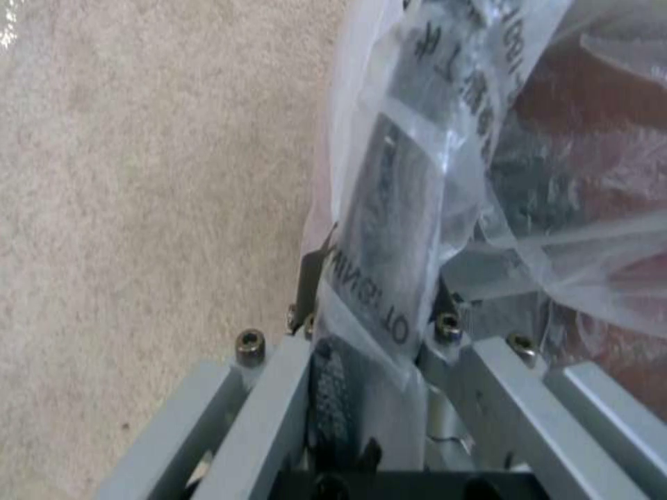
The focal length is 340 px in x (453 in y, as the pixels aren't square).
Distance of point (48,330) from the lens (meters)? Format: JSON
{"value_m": 0.353}
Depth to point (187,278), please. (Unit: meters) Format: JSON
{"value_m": 0.338}
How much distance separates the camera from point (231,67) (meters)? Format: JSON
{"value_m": 0.324}
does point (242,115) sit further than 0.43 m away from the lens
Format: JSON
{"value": false}
